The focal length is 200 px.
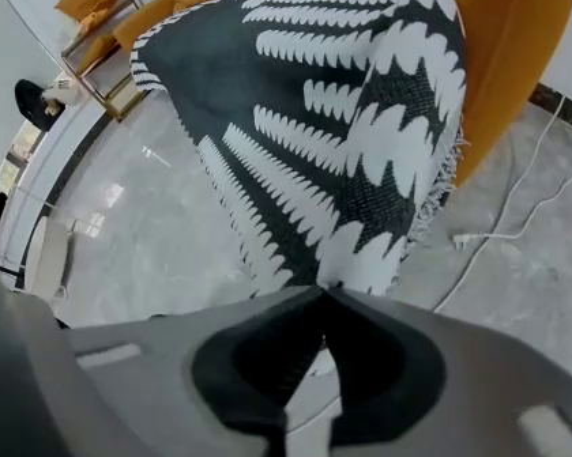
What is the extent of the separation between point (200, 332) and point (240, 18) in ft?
1.549

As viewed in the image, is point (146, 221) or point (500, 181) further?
point (146, 221)

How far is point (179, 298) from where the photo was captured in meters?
0.603

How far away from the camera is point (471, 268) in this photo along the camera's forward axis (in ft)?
1.102

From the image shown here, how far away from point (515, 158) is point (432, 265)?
0.403 metres

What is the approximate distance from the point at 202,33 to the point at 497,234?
839mm

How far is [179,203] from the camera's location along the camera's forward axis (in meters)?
0.697

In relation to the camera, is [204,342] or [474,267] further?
[474,267]

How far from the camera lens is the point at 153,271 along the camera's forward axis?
670mm

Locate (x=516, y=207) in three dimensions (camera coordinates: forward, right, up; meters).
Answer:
(0.311, 0.550, 0.019)

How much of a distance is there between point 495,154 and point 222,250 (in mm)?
794

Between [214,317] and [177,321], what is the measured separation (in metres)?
0.014

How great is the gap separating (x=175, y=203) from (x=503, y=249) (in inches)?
37.91

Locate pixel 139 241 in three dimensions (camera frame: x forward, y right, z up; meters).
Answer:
(0.737, -0.554, -0.067)

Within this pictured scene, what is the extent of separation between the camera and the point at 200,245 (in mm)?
611

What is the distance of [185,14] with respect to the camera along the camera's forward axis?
492 mm

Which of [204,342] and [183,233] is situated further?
[183,233]

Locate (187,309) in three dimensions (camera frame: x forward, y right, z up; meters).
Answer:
(0.584, -0.285, -0.237)

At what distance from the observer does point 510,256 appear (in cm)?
30.4

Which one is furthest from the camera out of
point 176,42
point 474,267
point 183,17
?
point 183,17

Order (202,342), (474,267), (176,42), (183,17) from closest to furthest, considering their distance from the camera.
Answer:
1. (202,342)
2. (474,267)
3. (176,42)
4. (183,17)

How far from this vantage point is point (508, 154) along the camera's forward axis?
0.333 m

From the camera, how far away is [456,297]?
33.8 centimetres
